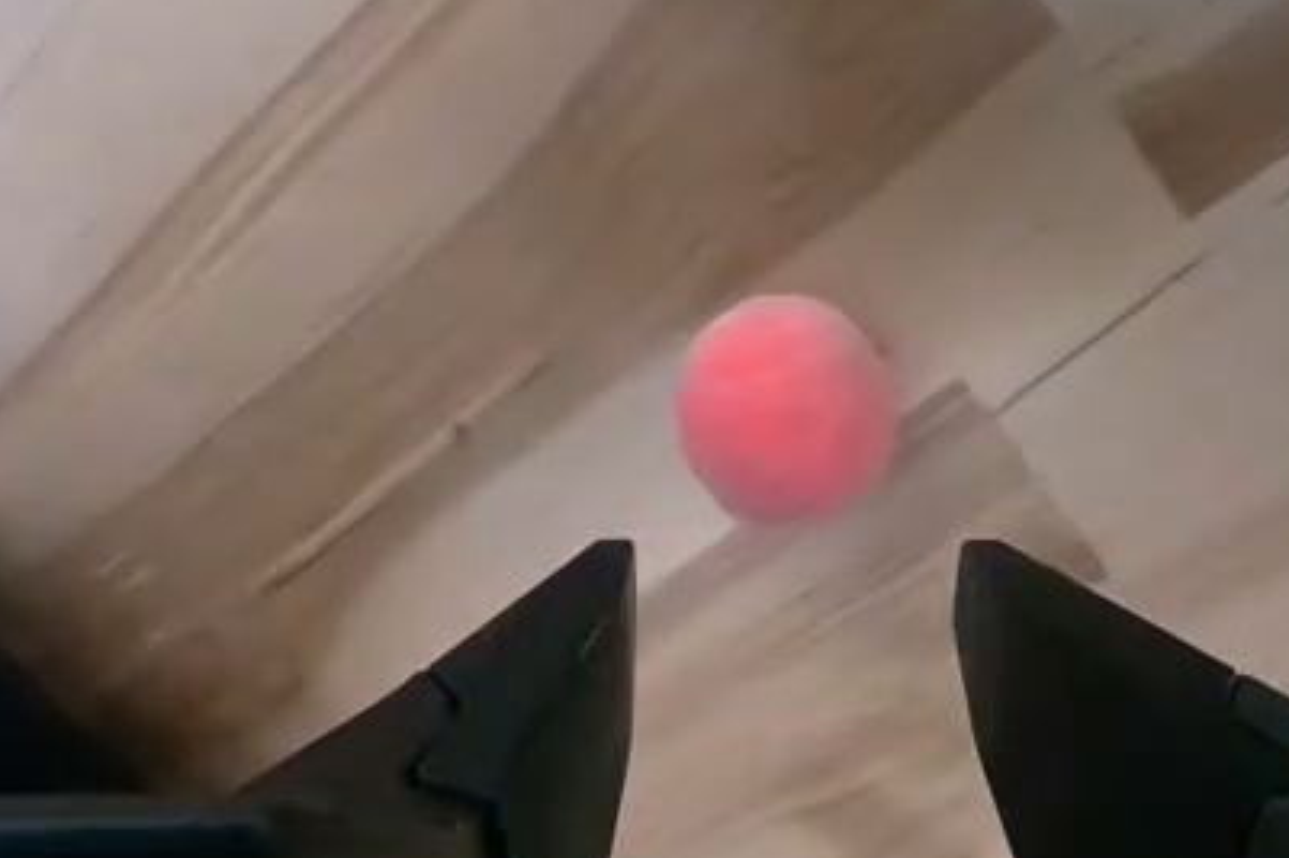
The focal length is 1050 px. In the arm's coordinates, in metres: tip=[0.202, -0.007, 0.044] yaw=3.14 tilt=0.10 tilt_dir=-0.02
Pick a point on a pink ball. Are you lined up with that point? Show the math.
Pink ball: at (782, 406)
Going straight down, the gripper lands at: (823, 411)
Error right in the picture: about -0.007 m
Error up in the picture: about 0.000 m
Picture right, in the arm's axes = (cos(yaw), sin(yaw)) = (cos(3.14), sin(3.14)) = (-1.000, 0.002)
Picture up, in the arm's axes = (-sin(yaw), cos(yaw)) = (-0.002, -1.000)
Move = error right * picture right + error up * picture up = -0.007 * (-1.000, 0.002) + 0.000 * (-0.002, -1.000) = (0.007, 0.000) m
Target = tip + move = (0.202, -0.007) + (0.007, 0.000) = (0.209, -0.007) m
Distance to move = sqrt(0.007^2 + 0.000^2) = 0.007 m
Lined up (within 0.02 m)? 0.007 < 0.02, so yes
